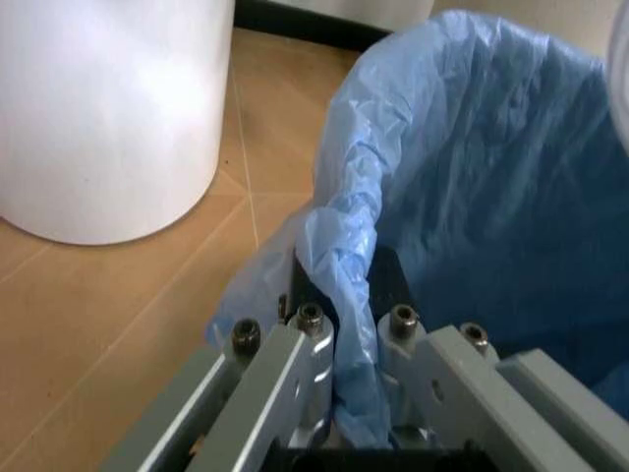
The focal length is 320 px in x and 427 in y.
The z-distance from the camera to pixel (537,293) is 19.8 cm.
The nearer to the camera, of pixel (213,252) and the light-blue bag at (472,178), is the light-blue bag at (472,178).
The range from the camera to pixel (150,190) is 40.1 cm.
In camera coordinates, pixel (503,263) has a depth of 20.0 cm.
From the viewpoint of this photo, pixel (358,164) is 9.0 cm away.
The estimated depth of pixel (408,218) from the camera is 19.2 cm.
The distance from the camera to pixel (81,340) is 35.7 cm.
